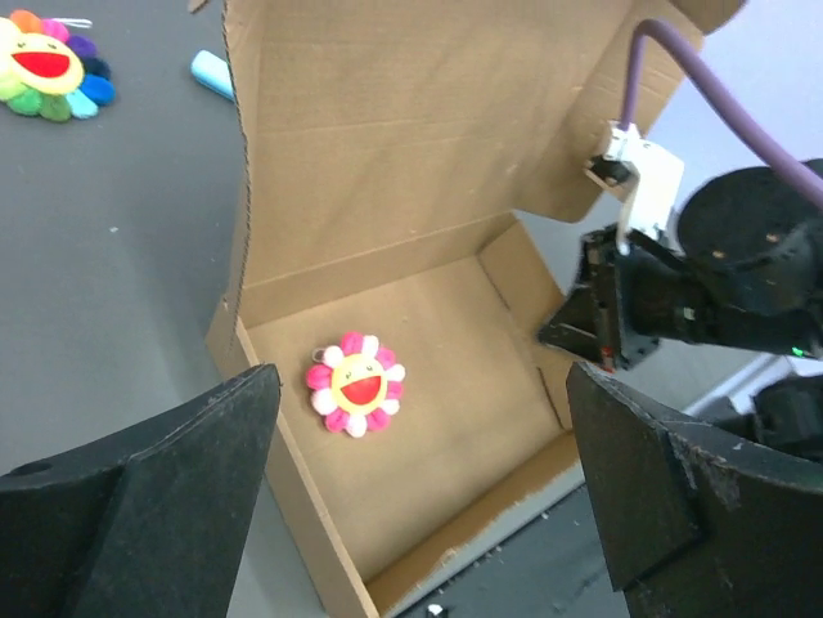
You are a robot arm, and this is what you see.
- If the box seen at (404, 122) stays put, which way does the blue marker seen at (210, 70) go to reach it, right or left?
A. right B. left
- A. right
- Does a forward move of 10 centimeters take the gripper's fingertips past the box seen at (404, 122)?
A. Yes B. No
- B. No
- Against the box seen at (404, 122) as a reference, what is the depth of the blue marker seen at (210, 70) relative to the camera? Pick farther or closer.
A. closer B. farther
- B. farther
